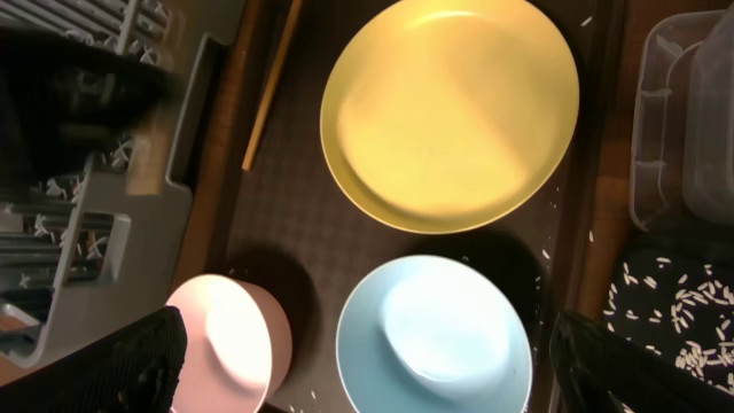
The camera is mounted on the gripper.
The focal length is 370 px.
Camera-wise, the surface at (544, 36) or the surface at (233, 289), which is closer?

The surface at (544, 36), I think.

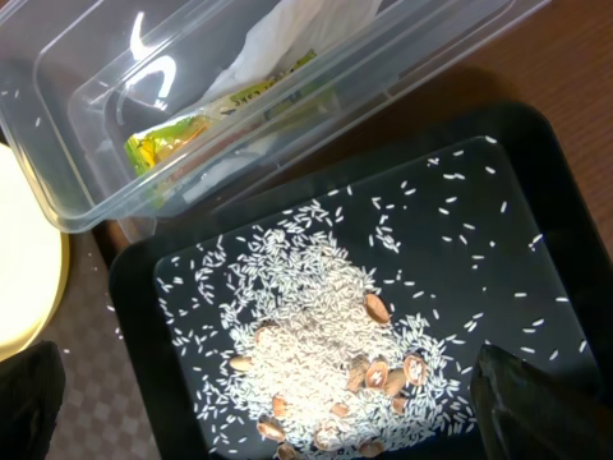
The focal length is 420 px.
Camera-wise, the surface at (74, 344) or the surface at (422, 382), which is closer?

The surface at (422, 382), I think.

